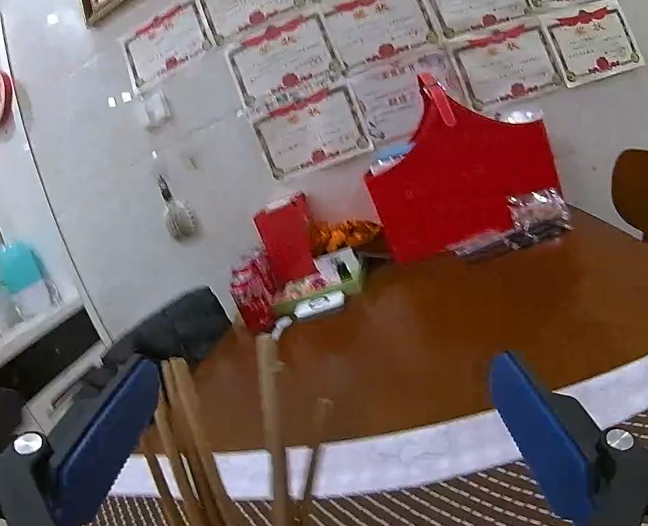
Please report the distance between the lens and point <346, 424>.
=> approx. 0.443 m
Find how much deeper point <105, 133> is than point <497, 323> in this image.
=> approx. 0.574 m
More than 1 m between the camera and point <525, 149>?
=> nope
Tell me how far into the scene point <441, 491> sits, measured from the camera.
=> approx. 0.299 m
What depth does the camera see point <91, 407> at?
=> approx. 0.083 m
